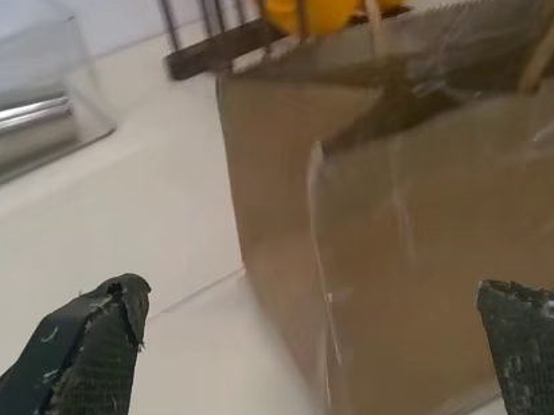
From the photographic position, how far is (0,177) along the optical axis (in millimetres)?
403

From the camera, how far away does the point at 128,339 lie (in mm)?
90

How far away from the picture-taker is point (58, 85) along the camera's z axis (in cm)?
42.3

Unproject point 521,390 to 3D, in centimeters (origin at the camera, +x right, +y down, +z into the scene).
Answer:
(3.9, 3.0, 8.4)

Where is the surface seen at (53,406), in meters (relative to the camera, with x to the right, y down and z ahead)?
(-0.027, 0.024, 0.061)

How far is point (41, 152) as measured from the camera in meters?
0.416

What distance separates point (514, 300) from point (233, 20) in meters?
0.555

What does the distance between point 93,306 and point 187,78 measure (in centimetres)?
44.8

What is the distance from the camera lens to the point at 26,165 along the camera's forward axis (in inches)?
16.26

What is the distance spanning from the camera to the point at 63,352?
0.222 ft

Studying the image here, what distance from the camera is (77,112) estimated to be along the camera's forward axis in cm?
47.4

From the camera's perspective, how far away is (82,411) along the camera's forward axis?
68mm

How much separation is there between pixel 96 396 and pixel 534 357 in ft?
0.215

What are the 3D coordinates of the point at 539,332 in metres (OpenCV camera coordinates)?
(0.039, 0.019, 0.079)

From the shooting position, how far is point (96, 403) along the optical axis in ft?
0.237

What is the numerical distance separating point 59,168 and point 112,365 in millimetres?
375
